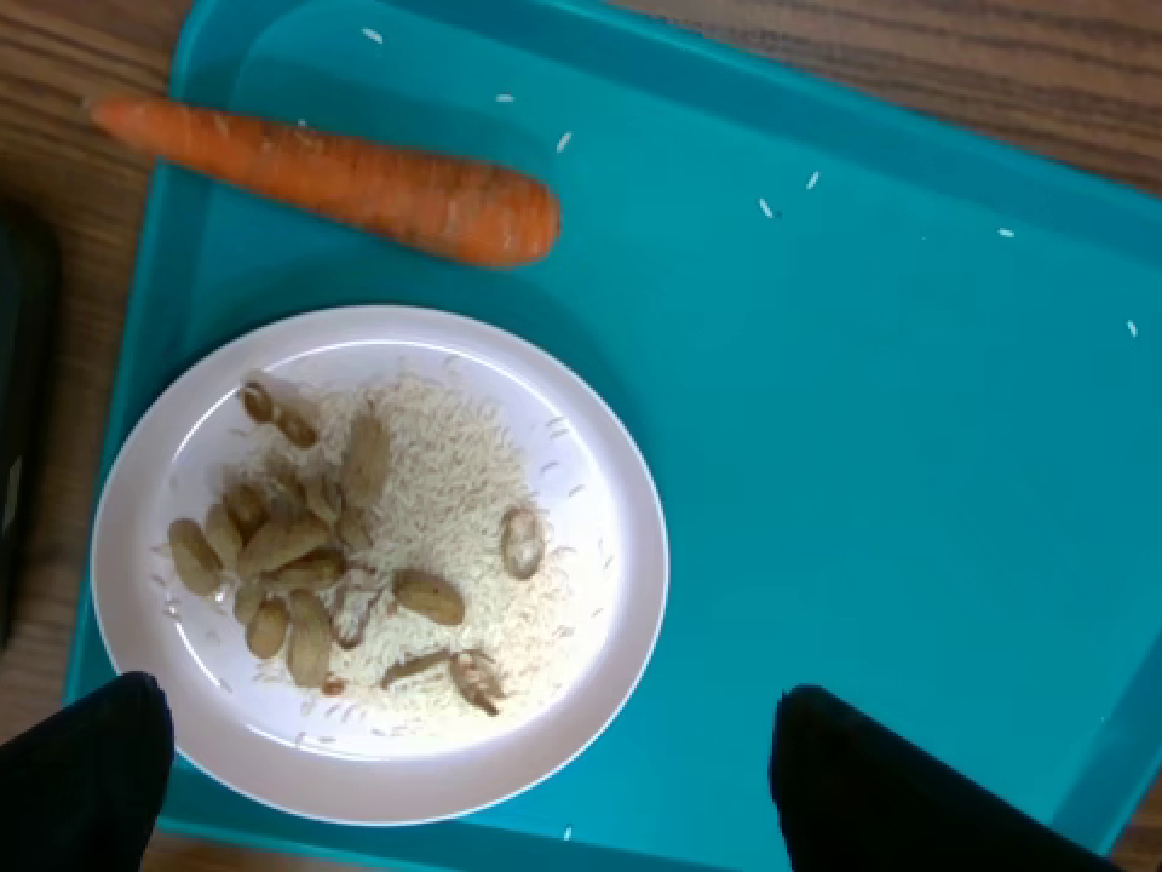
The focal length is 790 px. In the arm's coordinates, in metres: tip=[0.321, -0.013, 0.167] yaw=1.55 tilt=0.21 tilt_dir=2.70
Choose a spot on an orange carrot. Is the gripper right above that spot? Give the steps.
Orange carrot: at (458, 207)
Going straight down, the gripper lands at: (428, 408)
Gap right in the image ~ 0.009 m
Gap up in the image ~ 0.061 m
Image right, in the arm's axes = (cos(yaw), sin(yaw)) = (cos(1.55), sin(1.55)) = (0.021, 1.000)
Image up, in the arm's axes = (-sin(yaw), cos(yaw)) = (-1.000, 0.021)
Move = gap right * image right + gap up * image up = 0.009 * (0.021, 1.000) + 0.061 * (-1.000, 0.021) = (-0.061, 0.010) m
Target = tip + move = (0.321, -0.013) + (-0.061, 0.010) = (0.260, -0.003) m
Distance to move = sqrt((-0.061)**2 + 0.010**2) = 0.062 m
Lined up (within 0.02 m)? 0.062 >= 0.02, so no
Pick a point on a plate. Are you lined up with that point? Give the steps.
Plate: at (291, 747)
Going straight down, the gripper lands at: (428, 408)
Gap right in the image ~ -0.050 m
Gap up in the image ~ -0.128 m
Image right, in the arm's axes = (cos(yaw), sin(yaw)) = (cos(1.55), sin(1.55)) = (0.021, 1.000)
Image up, in the arm's axes = (-sin(yaw), cos(yaw)) = (-1.000, 0.021)
Move = gap right * image right + gap up * image up = -0.050 * (0.021, 1.000) + (-0.128) * (-1.000, 0.021) = (0.127, -0.053) m
Target = tip + move = (0.321, -0.013) + (0.127, -0.053) = (0.448, -0.066) m
Distance to move = sqrt(0.127**2 + (-0.053)**2) = 0.138 m
Lined up (within 0.02 m)? 0.138 >= 0.02, so no
